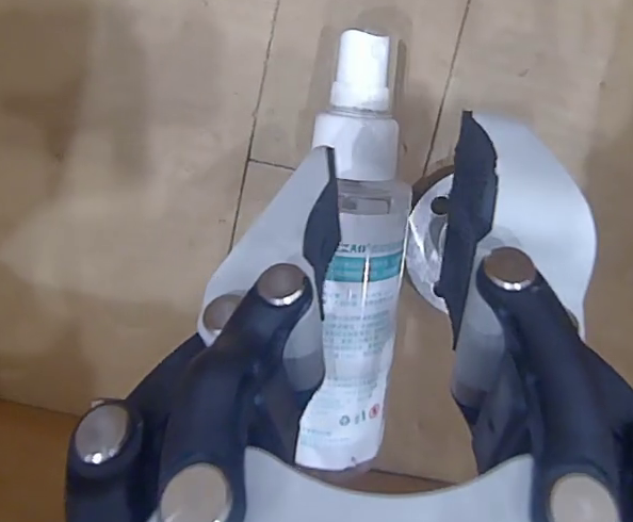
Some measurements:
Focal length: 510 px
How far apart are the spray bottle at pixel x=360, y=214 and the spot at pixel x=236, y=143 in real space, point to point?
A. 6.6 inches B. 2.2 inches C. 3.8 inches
B.
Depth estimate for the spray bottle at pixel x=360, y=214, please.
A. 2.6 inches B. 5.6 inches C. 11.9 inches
B.
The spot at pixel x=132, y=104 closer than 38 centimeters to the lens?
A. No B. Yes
B.
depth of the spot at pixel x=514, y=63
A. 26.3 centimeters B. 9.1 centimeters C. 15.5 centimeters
C.
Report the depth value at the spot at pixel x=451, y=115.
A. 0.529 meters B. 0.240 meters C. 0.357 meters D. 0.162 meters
D.
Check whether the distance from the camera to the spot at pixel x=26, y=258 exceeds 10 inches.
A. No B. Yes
A.
